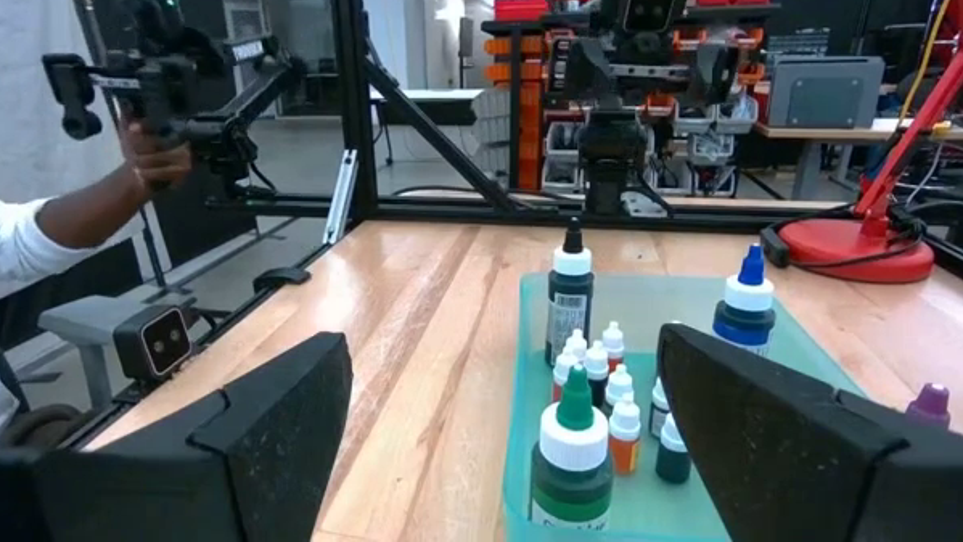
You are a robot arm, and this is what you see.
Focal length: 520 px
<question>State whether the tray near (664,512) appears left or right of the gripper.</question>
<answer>right</answer>
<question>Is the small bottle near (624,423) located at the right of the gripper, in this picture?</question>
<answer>yes</answer>
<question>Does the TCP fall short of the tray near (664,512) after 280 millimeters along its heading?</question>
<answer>no</answer>
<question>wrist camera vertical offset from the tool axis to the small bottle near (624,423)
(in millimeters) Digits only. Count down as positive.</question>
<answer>138</answer>
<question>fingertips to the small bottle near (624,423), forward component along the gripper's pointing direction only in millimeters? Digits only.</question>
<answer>148</answer>
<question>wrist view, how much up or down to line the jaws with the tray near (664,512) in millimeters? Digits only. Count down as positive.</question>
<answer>174</answer>
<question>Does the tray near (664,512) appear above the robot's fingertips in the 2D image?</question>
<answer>no</answer>
